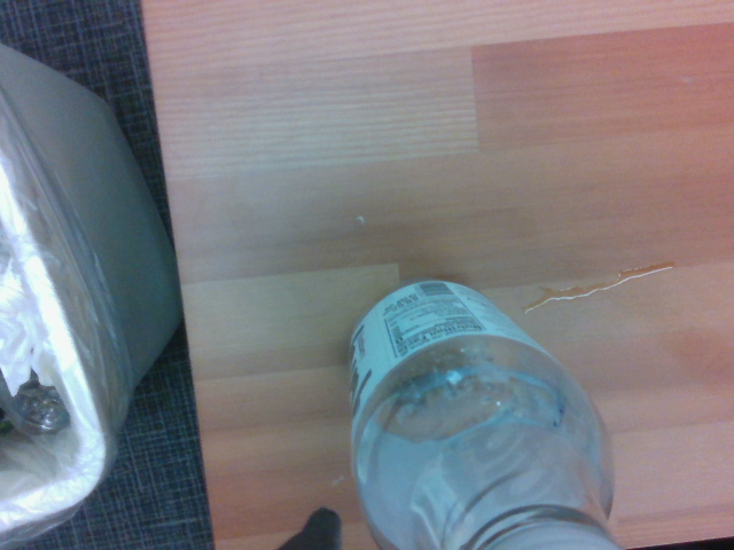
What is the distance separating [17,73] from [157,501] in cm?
53.3

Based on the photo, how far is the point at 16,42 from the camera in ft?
2.303

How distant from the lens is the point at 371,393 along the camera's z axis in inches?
7.31

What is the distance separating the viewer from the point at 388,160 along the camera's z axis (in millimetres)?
294

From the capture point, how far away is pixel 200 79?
11.31 inches

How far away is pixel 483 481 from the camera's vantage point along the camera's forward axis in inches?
5.31

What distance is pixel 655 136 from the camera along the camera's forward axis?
0.298 m

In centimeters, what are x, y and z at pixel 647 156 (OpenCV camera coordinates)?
(11.9, -4.8, 29.9)

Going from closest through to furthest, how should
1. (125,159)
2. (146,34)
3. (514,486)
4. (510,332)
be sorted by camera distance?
(514,486), (510,332), (146,34), (125,159)

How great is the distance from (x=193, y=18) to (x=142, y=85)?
1.472 feet

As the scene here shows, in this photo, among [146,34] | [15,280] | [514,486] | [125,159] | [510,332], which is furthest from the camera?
[125,159]

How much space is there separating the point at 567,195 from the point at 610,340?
0.221ft

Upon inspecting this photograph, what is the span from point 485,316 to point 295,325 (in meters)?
0.117

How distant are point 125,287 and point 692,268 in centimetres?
39.6

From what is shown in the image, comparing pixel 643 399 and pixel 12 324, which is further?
pixel 12 324

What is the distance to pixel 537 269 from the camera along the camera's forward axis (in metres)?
0.303

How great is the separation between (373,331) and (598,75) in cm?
15.2

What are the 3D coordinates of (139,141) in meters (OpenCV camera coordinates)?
(-0.234, -0.129, 0.713)

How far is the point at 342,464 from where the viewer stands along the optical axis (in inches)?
12.21

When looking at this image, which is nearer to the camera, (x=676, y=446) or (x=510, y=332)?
(x=510, y=332)

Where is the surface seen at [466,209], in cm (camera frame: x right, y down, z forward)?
(4.2, -2.5, 29.8)

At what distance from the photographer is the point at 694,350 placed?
1.018ft

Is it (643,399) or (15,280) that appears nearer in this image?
(643,399)
